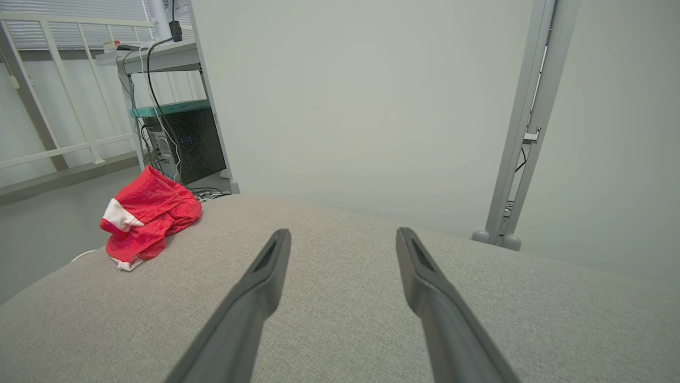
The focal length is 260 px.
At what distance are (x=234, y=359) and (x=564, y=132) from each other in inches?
27.24

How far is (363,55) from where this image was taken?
0.65 meters

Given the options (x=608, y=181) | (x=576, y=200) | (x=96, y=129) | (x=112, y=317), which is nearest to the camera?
(x=112, y=317)

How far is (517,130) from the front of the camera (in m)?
0.56

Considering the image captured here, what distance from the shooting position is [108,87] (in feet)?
6.54

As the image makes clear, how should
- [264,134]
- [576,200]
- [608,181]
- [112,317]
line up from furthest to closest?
[264,134] → [576,200] → [608,181] → [112,317]

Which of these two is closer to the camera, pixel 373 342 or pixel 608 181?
pixel 373 342

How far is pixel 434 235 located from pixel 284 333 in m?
0.30

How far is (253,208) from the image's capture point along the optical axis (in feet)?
1.85

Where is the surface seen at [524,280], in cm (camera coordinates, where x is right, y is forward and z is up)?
(23.5, 32.8, -8.6)

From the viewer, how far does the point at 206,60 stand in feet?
3.00

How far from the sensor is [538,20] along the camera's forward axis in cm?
46.4

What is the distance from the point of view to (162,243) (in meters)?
0.43

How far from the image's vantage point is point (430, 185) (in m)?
0.70

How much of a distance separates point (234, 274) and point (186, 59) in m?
1.08

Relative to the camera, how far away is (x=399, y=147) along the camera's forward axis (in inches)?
27.55

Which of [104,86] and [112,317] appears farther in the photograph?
[104,86]

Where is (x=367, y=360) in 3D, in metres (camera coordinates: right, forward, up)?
(0.026, 0.239, -0.135)

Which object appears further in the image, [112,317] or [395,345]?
[112,317]

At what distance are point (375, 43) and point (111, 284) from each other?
27.55 inches

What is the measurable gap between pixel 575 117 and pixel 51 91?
112.22 inches

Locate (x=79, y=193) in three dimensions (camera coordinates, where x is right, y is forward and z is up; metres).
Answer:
(-1.793, 1.752, 0.138)

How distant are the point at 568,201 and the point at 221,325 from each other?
729 mm
